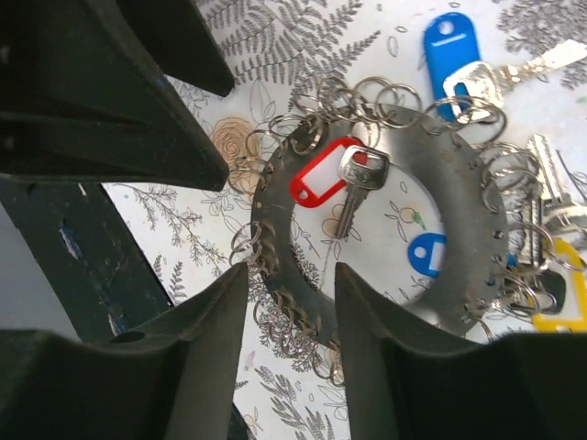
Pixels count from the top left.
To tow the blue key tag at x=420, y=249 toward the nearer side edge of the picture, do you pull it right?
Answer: yes
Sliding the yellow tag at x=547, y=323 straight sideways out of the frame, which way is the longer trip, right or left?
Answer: left
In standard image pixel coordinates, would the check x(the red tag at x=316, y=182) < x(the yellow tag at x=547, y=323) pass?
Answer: yes
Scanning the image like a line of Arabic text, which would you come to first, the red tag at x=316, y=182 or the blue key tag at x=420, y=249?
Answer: the blue key tag
